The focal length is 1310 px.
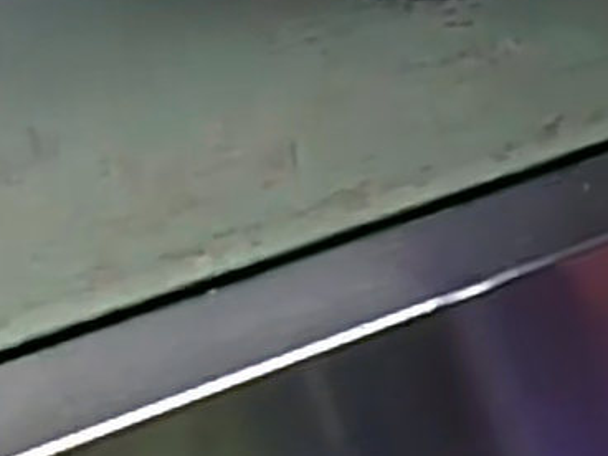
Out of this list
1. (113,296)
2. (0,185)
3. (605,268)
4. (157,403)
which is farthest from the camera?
(605,268)

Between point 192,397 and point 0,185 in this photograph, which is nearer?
point 192,397

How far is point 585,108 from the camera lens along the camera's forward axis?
50.0 cm

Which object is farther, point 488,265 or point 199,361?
point 488,265

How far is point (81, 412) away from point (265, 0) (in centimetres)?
33.5

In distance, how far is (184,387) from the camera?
35.3cm

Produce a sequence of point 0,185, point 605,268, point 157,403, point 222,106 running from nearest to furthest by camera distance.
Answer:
point 157,403
point 0,185
point 222,106
point 605,268

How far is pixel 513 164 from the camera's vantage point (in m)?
0.465

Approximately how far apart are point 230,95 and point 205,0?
0.118 metres

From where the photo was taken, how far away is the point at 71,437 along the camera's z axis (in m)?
0.335

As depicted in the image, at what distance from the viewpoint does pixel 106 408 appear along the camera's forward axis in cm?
34.3

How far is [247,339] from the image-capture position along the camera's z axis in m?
0.369

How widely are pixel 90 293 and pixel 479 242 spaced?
0.119m

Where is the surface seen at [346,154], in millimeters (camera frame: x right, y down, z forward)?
(15, -27, 482)

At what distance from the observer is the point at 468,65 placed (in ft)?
1.800

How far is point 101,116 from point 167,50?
76mm

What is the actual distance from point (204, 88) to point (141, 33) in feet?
0.254

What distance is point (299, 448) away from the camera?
804 mm

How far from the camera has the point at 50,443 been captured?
13.05 inches

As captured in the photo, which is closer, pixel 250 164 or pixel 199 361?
pixel 199 361

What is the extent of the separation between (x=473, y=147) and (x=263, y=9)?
0.185 metres

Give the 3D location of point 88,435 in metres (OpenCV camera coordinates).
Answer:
(-0.056, 0.054, 0.336)

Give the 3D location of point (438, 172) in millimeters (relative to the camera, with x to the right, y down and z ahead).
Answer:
(46, -19, 463)
